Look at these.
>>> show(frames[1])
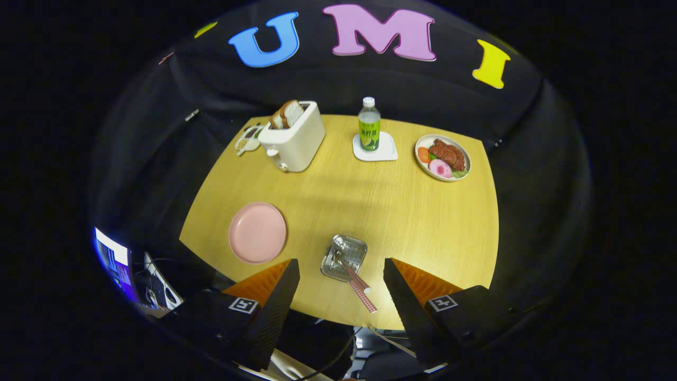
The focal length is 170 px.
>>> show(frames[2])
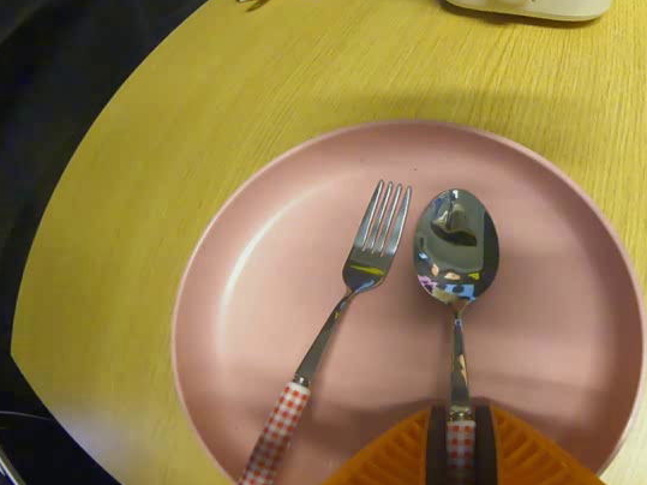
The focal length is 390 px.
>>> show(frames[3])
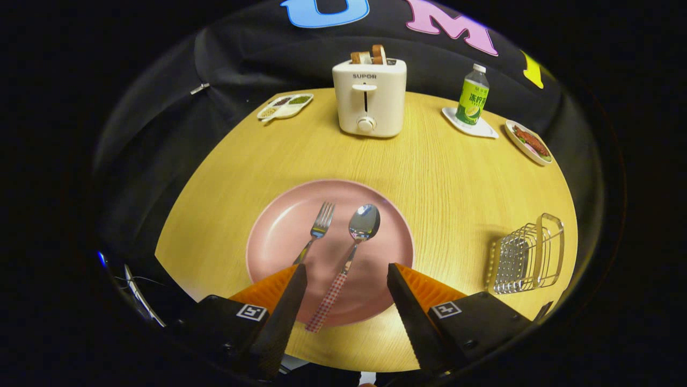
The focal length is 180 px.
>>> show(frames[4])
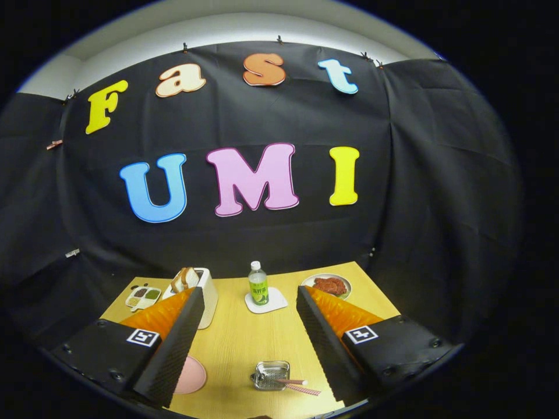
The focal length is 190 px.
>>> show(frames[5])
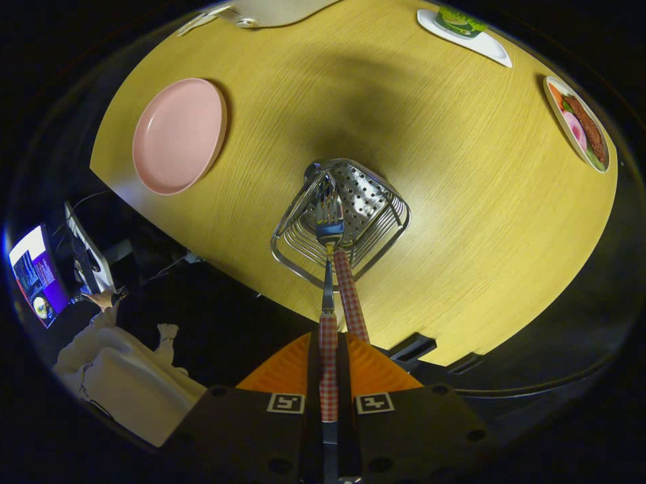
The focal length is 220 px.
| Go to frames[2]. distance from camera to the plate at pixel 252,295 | 7 inches |
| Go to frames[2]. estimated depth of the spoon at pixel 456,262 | 6 inches |
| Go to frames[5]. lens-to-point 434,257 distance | 10 inches |
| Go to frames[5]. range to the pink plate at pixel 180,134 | 9 inches |
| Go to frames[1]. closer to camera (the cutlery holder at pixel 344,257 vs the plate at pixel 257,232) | the cutlery holder |
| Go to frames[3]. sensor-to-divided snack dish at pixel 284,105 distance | 17 inches |
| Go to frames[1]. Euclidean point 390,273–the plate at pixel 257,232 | 17 inches |
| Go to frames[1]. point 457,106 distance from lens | 19 inches |
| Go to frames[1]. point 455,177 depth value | 17 inches |
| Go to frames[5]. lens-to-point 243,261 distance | 12 inches |
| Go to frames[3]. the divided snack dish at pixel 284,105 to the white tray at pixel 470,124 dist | 21 inches |
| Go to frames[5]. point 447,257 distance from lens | 9 inches |
